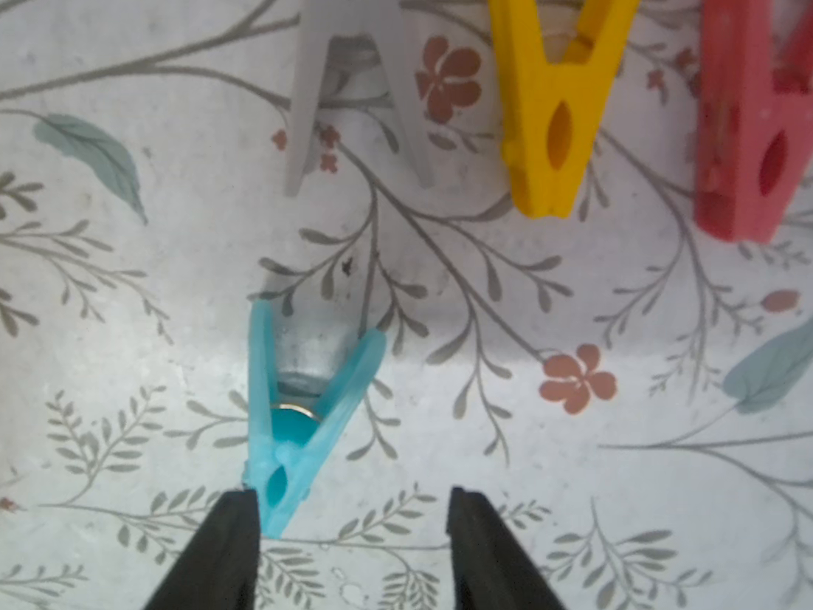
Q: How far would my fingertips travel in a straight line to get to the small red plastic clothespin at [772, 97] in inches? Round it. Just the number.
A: 4
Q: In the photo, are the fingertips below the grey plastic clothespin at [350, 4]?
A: yes
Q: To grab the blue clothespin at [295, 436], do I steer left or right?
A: left
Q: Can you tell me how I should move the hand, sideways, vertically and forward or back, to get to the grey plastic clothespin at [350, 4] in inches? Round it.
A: 0 to the left, 3 up and 1 forward
